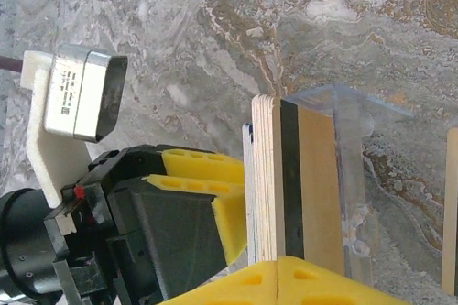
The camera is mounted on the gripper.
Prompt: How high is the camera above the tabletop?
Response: It's 204 mm up.

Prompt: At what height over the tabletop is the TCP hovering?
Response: I'd estimate 126 mm.

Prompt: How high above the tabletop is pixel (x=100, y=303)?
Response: It's 117 mm up.

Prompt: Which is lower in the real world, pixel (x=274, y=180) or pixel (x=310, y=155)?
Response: It's pixel (x=310, y=155).

